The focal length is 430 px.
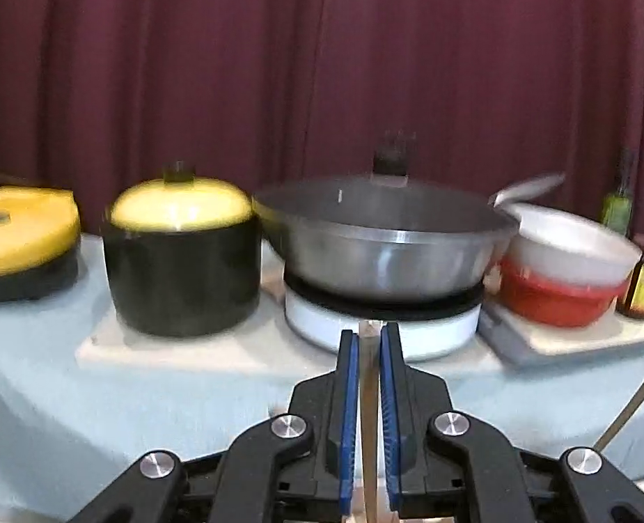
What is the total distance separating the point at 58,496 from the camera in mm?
399

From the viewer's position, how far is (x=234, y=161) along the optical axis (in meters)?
0.85

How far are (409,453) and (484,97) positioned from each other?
891 mm

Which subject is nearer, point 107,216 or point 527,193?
point 107,216

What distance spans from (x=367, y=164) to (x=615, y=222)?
491 millimetres

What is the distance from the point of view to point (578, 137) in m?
0.84

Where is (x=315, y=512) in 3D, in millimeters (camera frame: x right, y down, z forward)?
(-2, 45, 68)

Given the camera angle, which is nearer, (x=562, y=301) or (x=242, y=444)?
(x=242, y=444)

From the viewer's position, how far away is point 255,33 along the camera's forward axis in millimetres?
759

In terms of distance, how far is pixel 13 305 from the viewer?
46.9 cm

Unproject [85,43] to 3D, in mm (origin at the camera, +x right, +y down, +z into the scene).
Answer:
(-512, -441, 711)

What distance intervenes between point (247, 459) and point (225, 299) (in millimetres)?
466

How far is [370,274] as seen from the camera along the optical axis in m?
0.42

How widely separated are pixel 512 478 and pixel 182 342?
0.49 m

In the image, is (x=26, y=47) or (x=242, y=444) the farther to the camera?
(x=26, y=47)

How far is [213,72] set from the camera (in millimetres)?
784

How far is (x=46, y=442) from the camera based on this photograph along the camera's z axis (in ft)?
1.24

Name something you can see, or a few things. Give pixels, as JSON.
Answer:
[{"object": "chopstick", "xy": [367, 469]}]
